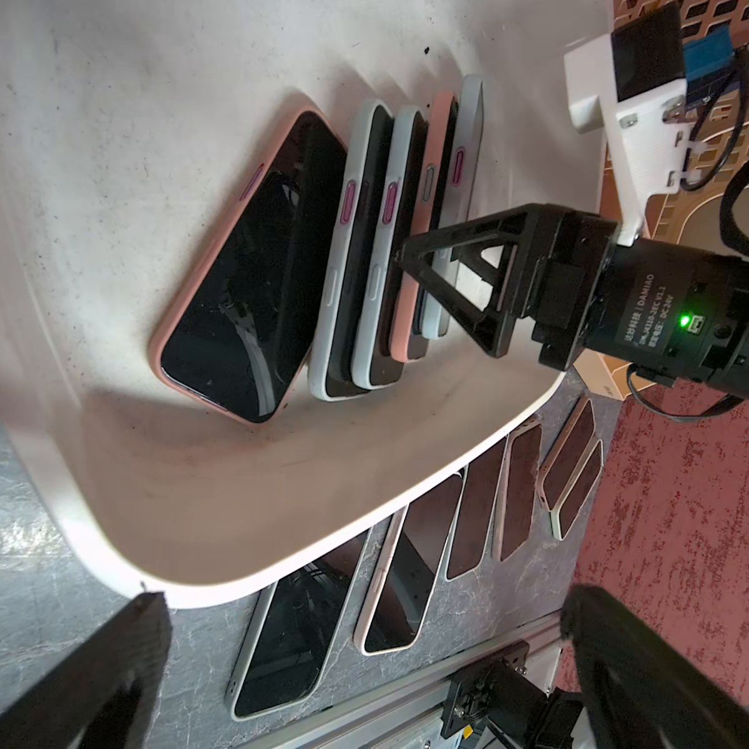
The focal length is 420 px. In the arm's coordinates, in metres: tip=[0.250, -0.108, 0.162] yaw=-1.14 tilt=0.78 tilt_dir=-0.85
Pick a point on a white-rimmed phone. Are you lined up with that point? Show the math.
White-rimmed phone: at (376, 370)
Spot straight below the gripper: (158, 425)
Offset right in the picture: about 0.119 m
Offset up in the picture: about 0.007 m
Picture right, in the arm's axes = (cos(yaw), sin(yaw)) = (cos(-1.14), sin(-1.14)) = (0.418, -0.909)
Picture up, in the arm's axes = (-sin(yaw), cos(yaw)) = (0.909, 0.418)
Move = offset right * picture right + offset up * picture up = 0.119 * (0.418, -0.909) + 0.007 * (0.909, 0.418) = (0.056, -0.105) m
Goal = tip + move = (0.250, -0.108) + (0.056, -0.105) = (0.306, -0.213) m
Distance to move = sqrt(0.056^2 + (-0.105)^2) = 0.119 m
Lined up (within 0.02 m)? 0.119 >= 0.02, so no
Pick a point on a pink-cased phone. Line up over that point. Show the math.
Pink-cased phone: at (251, 183)
Spot straight below the gripper: (158, 425)
Offset right in the picture: about 0.055 m
Offset up in the picture: about 0.103 m
Picture right, in the arm's axes = (cos(yaw), sin(yaw)) = (cos(-1.14), sin(-1.14)) = (0.418, -0.909)
Picture up, in the arm's axes = (-sin(yaw), cos(yaw)) = (0.909, 0.418)
Move = offset right * picture right + offset up * picture up = 0.055 * (0.418, -0.909) + 0.103 * (0.909, 0.418) = (0.117, -0.007) m
Goal = tip + move = (0.250, -0.108) + (0.117, -0.007) = (0.367, -0.115) m
Distance to move = sqrt(0.117^2 + (-0.007)^2) = 0.117 m
Lined up before the move (within 0.02 m)? 0.117 >= 0.02, so no
